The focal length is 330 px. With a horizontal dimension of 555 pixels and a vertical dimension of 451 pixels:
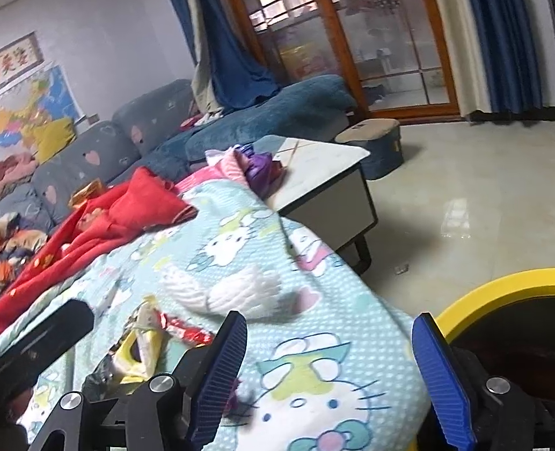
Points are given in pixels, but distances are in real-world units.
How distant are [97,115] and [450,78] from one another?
299.8 cm

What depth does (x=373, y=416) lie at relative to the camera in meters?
0.170

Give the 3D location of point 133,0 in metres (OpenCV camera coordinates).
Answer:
(-1.682, -2.420, 2.728)

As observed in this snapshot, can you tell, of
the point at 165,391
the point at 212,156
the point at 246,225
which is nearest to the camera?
the point at 165,391

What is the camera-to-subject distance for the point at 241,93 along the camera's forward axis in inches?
96.74

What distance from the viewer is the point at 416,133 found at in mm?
1922

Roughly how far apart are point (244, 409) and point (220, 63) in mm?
2717

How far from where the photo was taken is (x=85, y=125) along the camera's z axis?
2611 millimetres

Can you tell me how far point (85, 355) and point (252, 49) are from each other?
280.2 centimetres

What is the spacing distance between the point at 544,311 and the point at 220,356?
311mm

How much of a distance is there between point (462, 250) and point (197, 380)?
1098 millimetres

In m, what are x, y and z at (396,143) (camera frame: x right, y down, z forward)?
(0.603, -0.431, 1.580)

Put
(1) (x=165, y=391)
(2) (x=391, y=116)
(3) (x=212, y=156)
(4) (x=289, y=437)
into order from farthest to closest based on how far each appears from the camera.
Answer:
(2) (x=391, y=116), (3) (x=212, y=156), (4) (x=289, y=437), (1) (x=165, y=391)

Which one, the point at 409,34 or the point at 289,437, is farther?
the point at 409,34

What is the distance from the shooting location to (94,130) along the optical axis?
8.185ft

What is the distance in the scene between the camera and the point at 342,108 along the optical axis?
2.222 m

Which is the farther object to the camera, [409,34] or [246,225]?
[409,34]

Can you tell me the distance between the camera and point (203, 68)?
2.388m

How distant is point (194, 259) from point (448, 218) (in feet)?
3.402

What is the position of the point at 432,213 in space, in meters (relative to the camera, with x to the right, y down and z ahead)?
(0.613, -0.052, 1.204)

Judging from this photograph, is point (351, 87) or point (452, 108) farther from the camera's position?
point (351, 87)

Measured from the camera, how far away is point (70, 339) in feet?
0.414

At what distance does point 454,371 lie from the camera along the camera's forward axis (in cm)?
7.3
